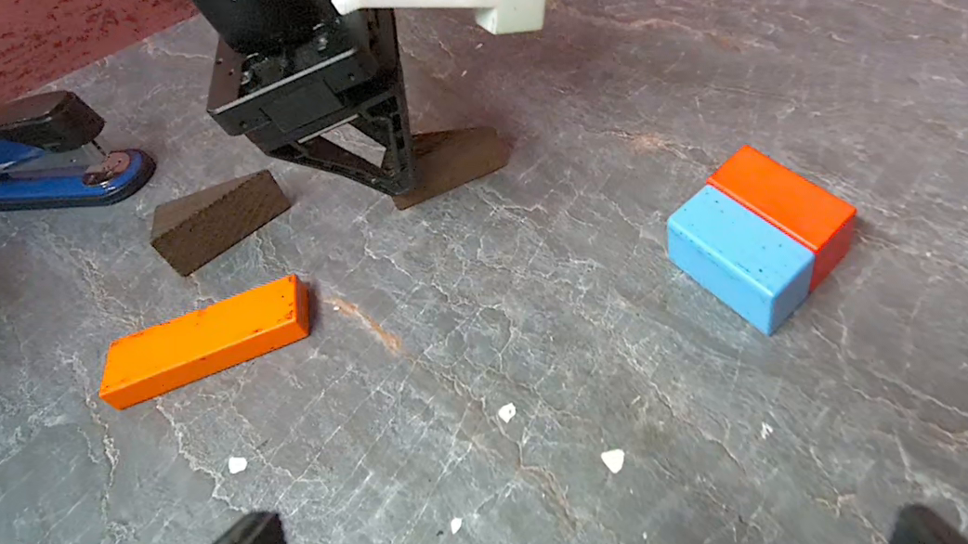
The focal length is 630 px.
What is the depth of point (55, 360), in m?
0.314
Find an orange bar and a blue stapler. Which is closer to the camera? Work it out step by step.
Orange bar: pixel (181, 351), depth ≈ 28.9 cm
Blue stapler: pixel (20, 157), depth ≈ 37.4 cm
Depths: 28.9 < 37.4
Closer to the camera: orange bar
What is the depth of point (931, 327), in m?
0.258
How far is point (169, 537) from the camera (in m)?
0.248
